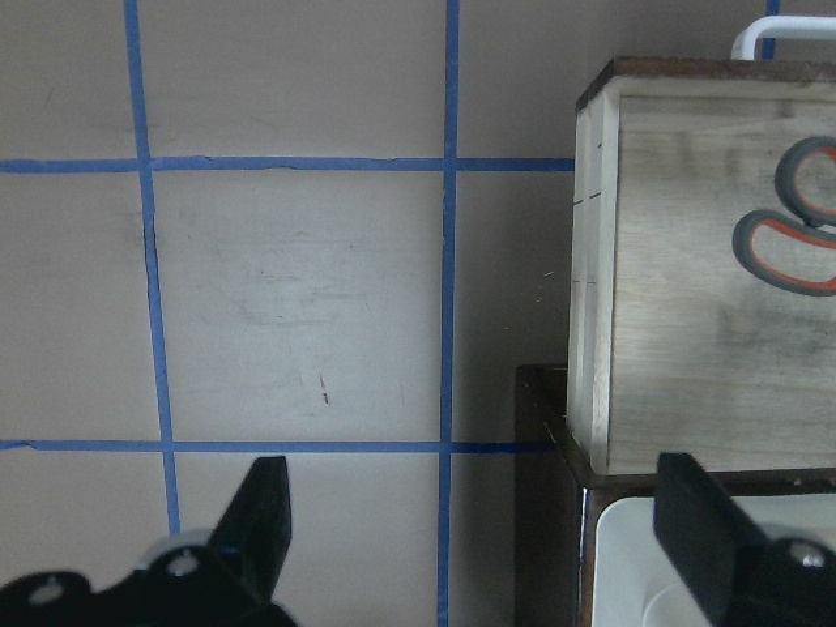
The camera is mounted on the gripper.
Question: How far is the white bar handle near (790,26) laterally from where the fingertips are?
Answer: right 183 mm

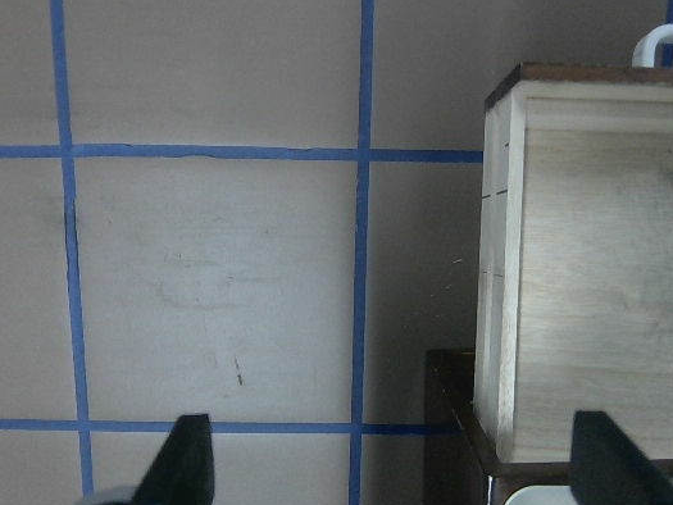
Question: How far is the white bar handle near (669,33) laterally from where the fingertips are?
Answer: right 168 mm

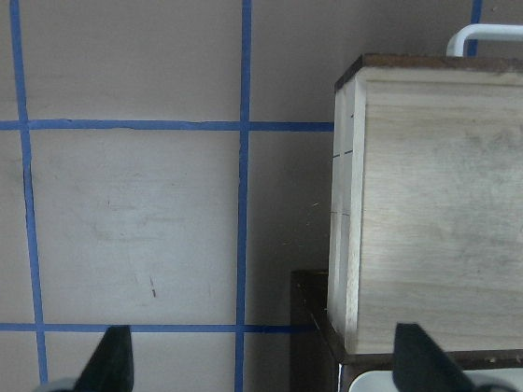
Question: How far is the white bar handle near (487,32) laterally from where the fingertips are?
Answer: right 180 mm

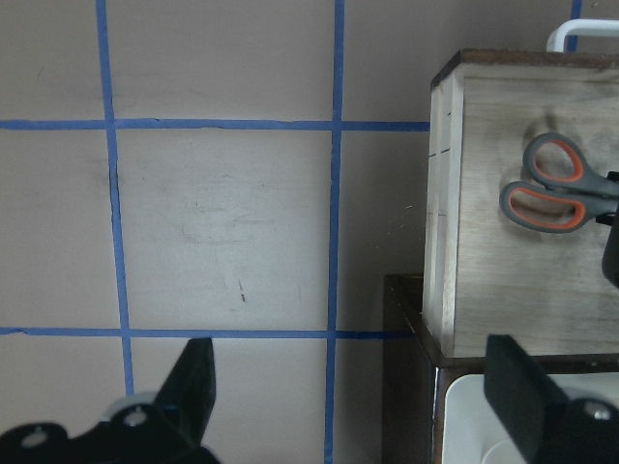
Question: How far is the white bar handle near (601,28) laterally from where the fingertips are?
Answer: right 195 mm

